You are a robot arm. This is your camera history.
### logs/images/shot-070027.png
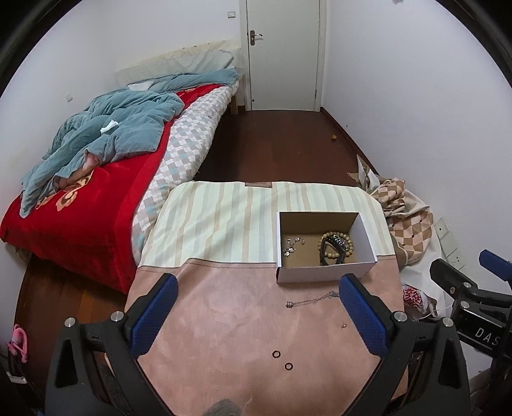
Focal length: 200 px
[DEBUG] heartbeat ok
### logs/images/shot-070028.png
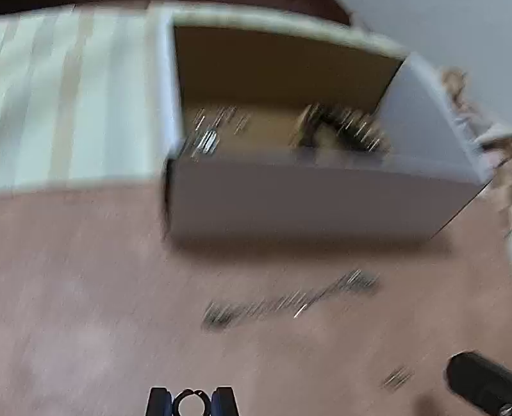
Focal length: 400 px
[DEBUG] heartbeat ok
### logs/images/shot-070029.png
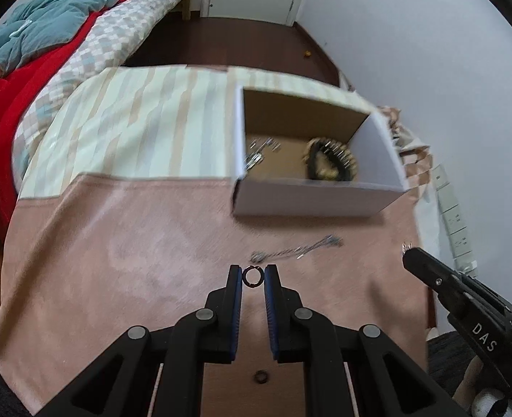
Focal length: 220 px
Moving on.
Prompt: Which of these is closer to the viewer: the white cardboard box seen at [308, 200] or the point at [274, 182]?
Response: the point at [274, 182]

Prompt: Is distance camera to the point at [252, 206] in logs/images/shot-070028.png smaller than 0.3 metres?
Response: yes

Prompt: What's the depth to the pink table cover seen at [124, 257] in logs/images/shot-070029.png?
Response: roughly 0.18 metres

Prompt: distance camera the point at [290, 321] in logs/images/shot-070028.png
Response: roughly 0.20 metres

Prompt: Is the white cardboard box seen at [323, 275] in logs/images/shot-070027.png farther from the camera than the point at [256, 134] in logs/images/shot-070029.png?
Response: yes

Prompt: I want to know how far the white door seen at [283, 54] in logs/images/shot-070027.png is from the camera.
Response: roughly 1.61 metres

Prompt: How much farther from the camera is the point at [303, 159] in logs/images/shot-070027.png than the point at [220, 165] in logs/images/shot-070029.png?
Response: 1.18 metres

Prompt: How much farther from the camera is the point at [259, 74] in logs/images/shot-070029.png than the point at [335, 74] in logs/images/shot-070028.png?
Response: 0.07 metres

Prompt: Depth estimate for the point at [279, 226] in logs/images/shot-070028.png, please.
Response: roughly 0.21 metres

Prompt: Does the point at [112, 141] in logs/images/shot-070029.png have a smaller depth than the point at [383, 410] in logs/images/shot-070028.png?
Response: no

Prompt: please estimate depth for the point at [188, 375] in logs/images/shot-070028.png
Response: roughly 0.17 metres

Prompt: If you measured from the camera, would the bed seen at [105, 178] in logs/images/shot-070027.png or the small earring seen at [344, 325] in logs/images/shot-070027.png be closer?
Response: the small earring

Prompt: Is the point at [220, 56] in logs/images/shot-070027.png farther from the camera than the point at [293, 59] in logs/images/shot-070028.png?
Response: yes

